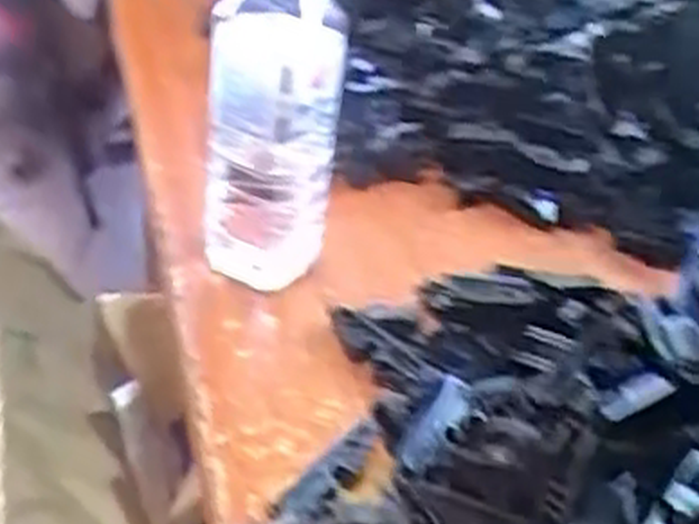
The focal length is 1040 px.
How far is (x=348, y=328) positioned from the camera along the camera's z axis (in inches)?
23.06

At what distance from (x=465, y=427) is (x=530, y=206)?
10.08 inches

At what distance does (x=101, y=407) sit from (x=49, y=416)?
86mm

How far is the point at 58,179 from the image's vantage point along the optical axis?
1.685 meters

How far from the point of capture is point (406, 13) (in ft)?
2.866

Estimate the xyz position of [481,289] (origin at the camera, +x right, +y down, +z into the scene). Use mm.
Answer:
(75, 15, 593)

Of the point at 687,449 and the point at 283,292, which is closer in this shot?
the point at 687,449

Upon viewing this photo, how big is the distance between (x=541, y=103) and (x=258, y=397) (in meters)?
0.314

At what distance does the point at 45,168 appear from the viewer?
66.90 inches

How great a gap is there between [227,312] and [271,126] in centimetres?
11.3

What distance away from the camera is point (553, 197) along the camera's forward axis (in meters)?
0.729

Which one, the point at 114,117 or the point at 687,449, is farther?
the point at 114,117

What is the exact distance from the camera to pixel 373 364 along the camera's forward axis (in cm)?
56.6

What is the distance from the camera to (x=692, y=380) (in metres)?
0.422

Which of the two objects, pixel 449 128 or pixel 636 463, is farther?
pixel 449 128

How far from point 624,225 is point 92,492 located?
0.631 metres

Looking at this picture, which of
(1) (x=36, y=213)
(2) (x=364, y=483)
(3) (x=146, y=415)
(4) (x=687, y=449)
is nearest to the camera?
(4) (x=687, y=449)

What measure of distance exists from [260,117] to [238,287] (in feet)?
0.406

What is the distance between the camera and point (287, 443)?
0.517 metres

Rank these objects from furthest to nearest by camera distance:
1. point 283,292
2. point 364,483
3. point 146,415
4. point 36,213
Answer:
point 36,213 → point 146,415 → point 283,292 → point 364,483

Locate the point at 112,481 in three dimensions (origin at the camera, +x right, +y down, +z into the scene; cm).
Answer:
(-24.4, 22.7, 105.5)

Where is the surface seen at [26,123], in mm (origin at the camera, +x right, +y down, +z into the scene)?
(-545, -234, 1715)

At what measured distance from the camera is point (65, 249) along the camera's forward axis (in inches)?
67.84
